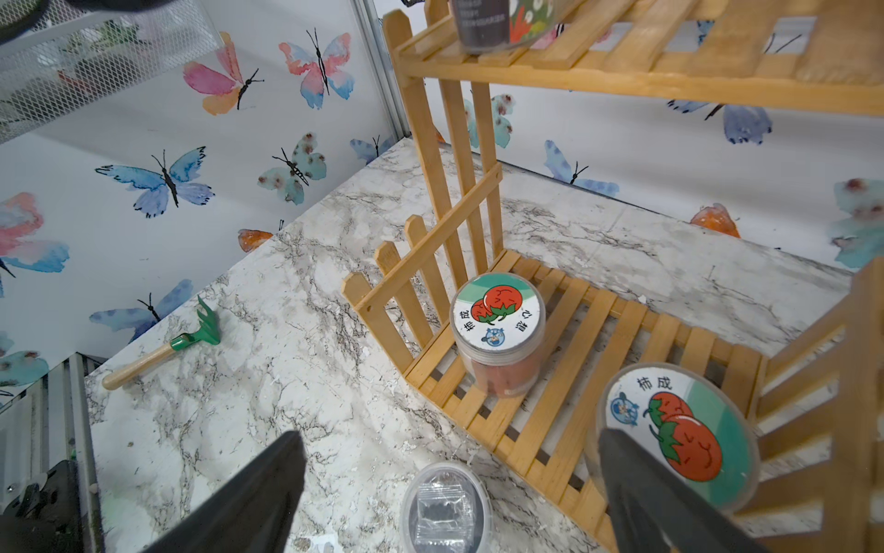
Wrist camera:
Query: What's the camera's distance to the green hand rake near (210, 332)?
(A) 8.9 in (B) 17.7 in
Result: (B) 17.7 in
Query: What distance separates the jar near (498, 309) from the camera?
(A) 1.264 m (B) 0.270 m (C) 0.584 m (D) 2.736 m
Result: (B) 0.270 m
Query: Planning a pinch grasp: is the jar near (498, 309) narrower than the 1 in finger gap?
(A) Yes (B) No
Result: (B) No
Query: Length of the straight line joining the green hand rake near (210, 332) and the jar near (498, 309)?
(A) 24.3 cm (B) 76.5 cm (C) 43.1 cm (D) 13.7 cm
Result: (C) 43.1 cm
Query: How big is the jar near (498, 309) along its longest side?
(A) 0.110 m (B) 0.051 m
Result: (A) 0.110 m
